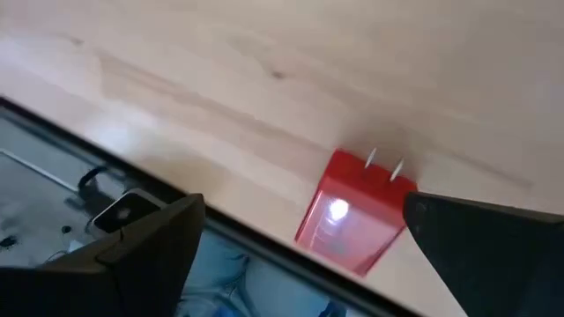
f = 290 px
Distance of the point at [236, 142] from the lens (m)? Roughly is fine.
0.18m.
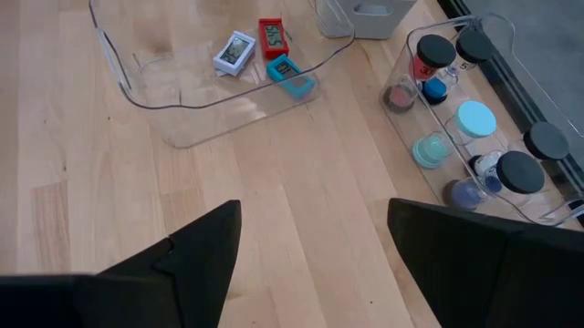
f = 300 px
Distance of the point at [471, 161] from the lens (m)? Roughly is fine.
0.41m.
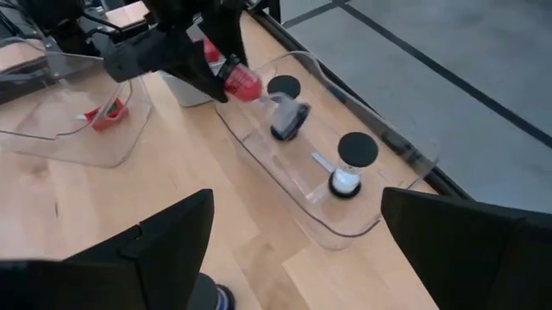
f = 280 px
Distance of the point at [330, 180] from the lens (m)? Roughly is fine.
0.41m.
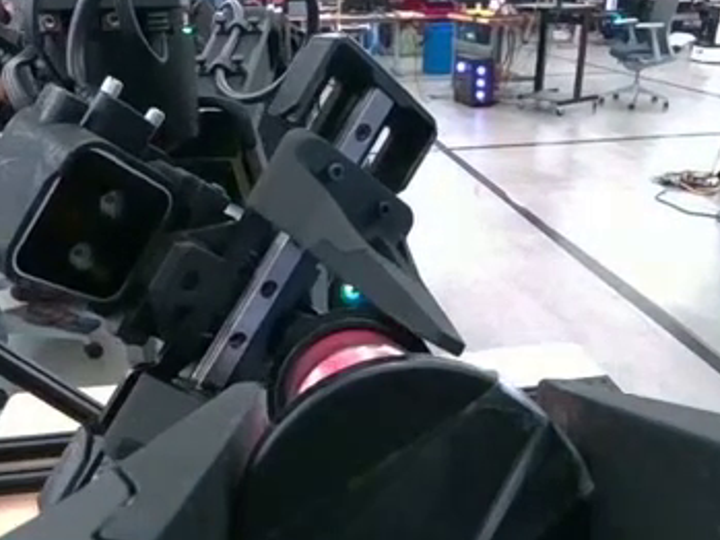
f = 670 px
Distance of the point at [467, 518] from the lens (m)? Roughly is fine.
0.09m.
